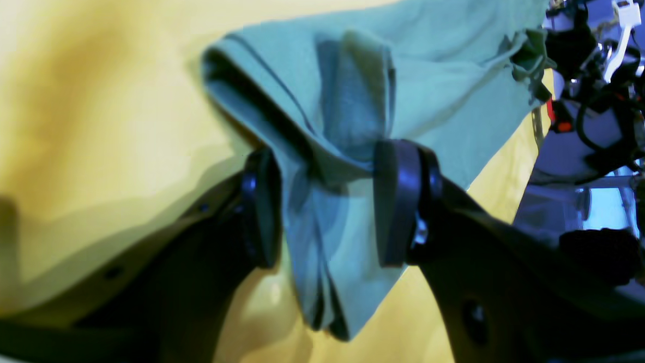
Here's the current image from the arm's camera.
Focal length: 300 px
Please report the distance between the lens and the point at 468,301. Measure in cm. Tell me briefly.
The point at 468,301 is at a depth of 7.0cm.
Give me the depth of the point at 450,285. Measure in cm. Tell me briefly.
In this image, the depth of the point at 450,285 is roughly 7.8cm.
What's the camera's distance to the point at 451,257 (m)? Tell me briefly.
Measured from the camera, the point at 451,257 is 0.077m away.
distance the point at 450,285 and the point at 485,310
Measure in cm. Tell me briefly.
From the point at 450,285 to the point at 485,310 it is 1.3cm.
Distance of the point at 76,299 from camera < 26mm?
no
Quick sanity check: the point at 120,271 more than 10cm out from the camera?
no
